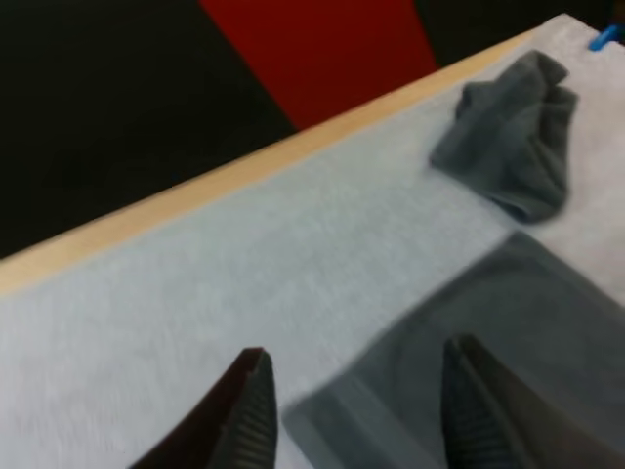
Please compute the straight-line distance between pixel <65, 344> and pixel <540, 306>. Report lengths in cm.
37.3
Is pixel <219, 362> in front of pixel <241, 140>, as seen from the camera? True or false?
true
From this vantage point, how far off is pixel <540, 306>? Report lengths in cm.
45.4
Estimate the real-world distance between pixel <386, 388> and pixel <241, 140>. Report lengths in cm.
51.2
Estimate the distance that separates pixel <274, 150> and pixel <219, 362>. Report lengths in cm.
23.7
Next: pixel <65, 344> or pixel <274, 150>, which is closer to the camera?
pixel <65, 344>
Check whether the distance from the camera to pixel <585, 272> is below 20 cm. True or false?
false
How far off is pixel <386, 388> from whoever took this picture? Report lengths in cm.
42.5
